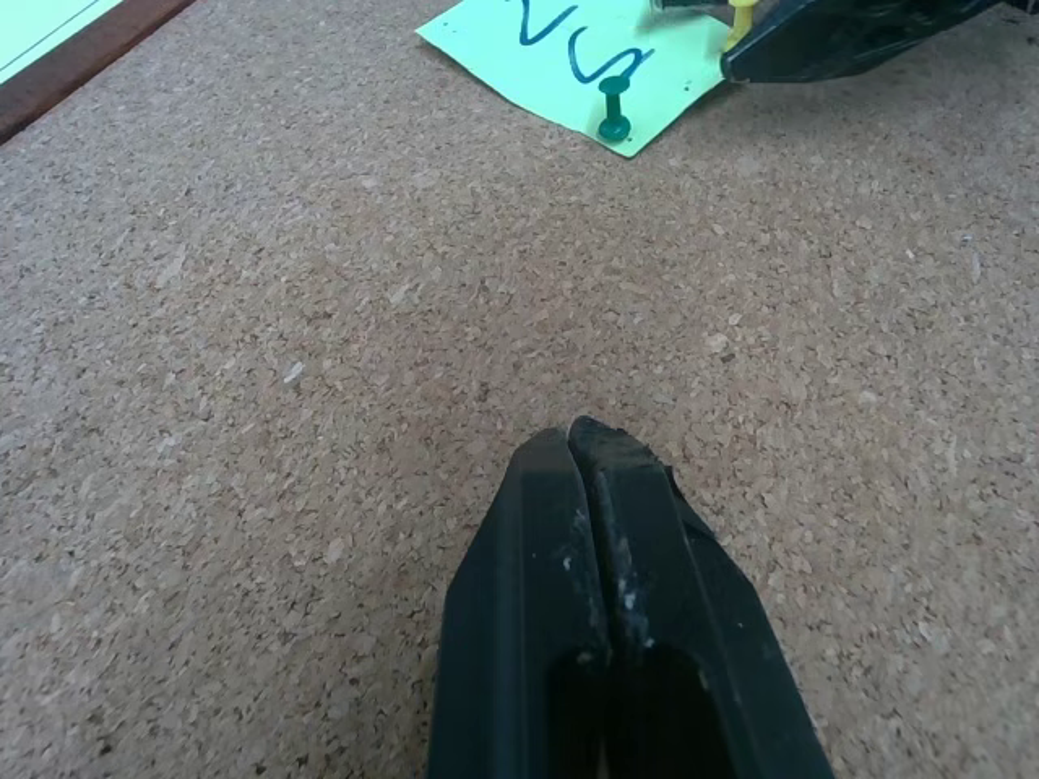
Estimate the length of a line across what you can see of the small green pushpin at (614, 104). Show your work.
Physical span ≈ 1.6 cm
Edges: (614, 77), (614, 142)
Apparent span = 142 - 77 = 65 px
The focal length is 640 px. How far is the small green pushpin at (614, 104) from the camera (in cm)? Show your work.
Depth = focal length * physical span / apparent span = 640 * 1.6 / 65 = 15.8 cm
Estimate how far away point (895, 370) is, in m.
0.115
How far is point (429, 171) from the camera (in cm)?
15.0
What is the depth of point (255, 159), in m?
0.155
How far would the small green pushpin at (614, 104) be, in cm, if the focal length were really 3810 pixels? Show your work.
Depth = focal length * physical span / apparent span = 3810 * 1.6 / 65 = 93.8 cm
